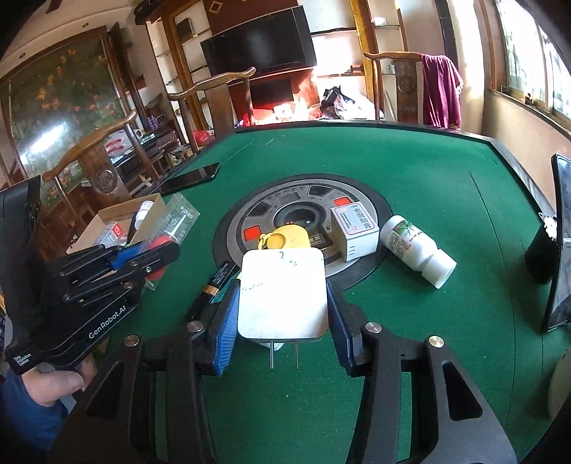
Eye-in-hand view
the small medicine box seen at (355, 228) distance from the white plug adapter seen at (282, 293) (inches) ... 4.6
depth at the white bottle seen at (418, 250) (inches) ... 6.5
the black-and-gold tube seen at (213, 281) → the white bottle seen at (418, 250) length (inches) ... 7.7
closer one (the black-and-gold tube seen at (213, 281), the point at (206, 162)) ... black-and-gold tube seen at (213, 281)
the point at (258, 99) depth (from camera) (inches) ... 85.6
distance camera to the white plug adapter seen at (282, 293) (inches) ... 4.2
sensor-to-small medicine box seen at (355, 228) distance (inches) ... 7.6
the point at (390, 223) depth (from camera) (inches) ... 7.5
